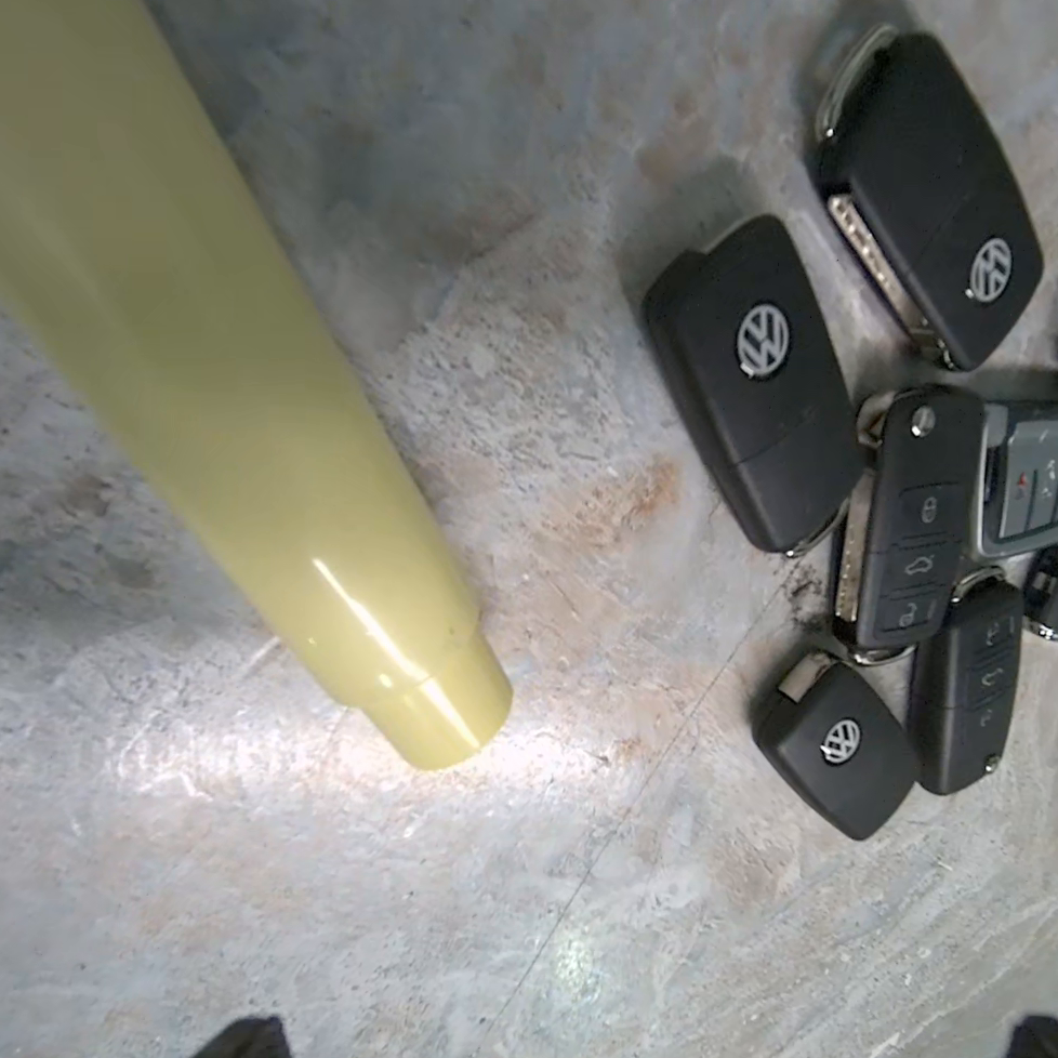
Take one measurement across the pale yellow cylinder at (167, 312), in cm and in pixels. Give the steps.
Actual span: about 3.1 cm
Endpoints: (75, 390), (270, 227)
Apparent span = sqrt((270 - 75)^2 + (390 - 227)^2) = 254 px
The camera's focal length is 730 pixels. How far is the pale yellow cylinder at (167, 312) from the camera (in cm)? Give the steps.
Distance from the camera = focal length * actual span / apparent span = 730 * 3.1 / 254 = 8.9 cm
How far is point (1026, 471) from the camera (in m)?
0.20
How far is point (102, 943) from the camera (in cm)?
14.3
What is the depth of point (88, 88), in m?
0.08
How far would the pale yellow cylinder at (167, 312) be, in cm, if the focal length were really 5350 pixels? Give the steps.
Distance from the camera = focal length * actual span / apparent span = 5350 * 3.1 / 254 = 65.3 cm
